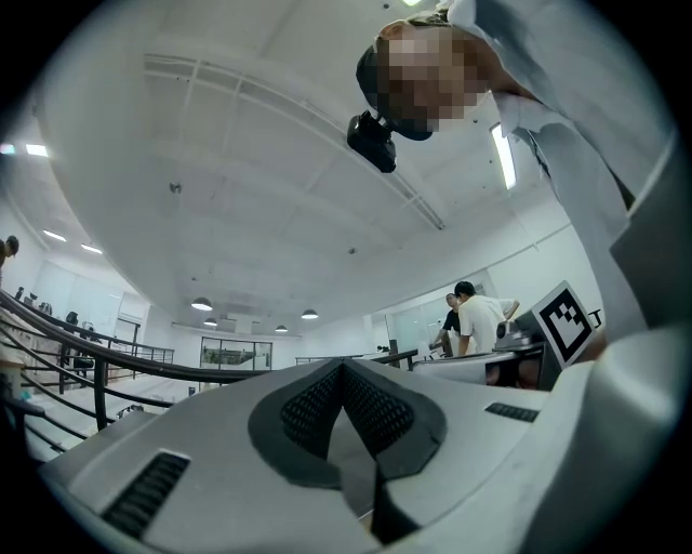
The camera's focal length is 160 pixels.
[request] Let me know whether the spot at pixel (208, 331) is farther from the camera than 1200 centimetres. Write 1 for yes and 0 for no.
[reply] 0
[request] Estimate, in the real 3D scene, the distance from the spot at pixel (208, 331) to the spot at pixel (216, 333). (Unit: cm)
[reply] 39 centimetres
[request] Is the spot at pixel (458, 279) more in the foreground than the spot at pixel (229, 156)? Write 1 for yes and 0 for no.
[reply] 0
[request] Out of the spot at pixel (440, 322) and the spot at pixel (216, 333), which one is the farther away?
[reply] the spot at pixel (216, 333)
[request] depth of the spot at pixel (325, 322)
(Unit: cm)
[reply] 594 centimetres
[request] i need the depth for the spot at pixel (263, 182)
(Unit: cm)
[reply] 226 centimetres
